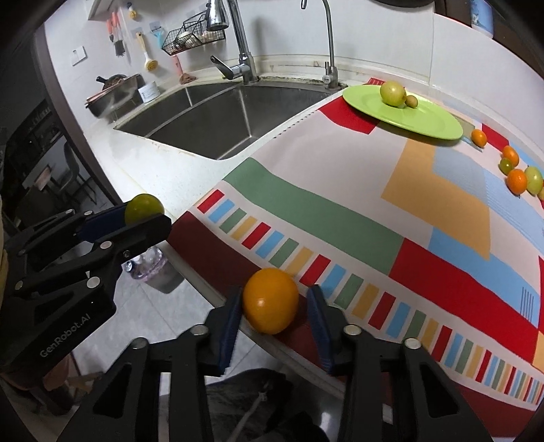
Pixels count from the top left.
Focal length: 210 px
Prompt: So how far away from us is the orange fruit at pixel (271, 300) in this picture? Answer in inches. Use a full sentence.
Response: The distance from the camera to the orange fruit at pixel (271, 300) comes out to 4.1in.

Prompt: Find the distance between the point at (250, 192) and the camera. Answer in inches. Use a full sentence.
Response: From the lens, the point at (250, 192) is about 7.4in away.

Prompt: Could you estimate how far the point at (222, 363) is from the camera? Answer in inches. Use a full sentence.
Response: Along the camera's viewing axis, the point at (222, 363) is 2.5in out.

